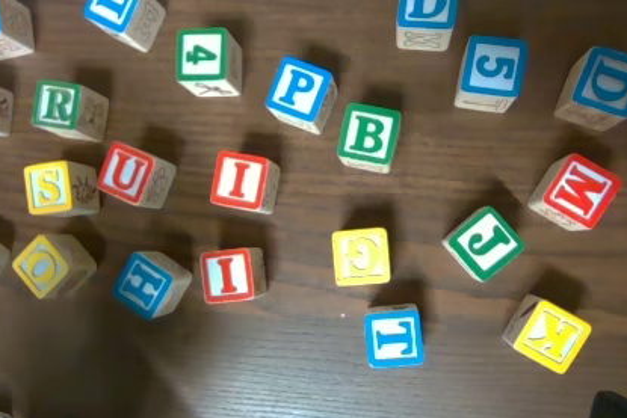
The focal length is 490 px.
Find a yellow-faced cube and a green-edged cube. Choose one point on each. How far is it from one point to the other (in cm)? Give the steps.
Yellow-faced cube: at (361, 248), depth ≈ 26.9 cm
Green-edged cube: at (485, 243), depth ≈ 25.9 cm
Offset across the image ≈ 6.5 cm
Depth offset = 26.9 - 25.9 = 1.0 cm
Straight-line distance = √(offset across the image² + depth offset²) = √(6.5² + 1.0²) = 6.6 cm
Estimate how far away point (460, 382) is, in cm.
29.4
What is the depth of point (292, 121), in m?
0.283
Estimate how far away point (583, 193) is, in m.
0.250
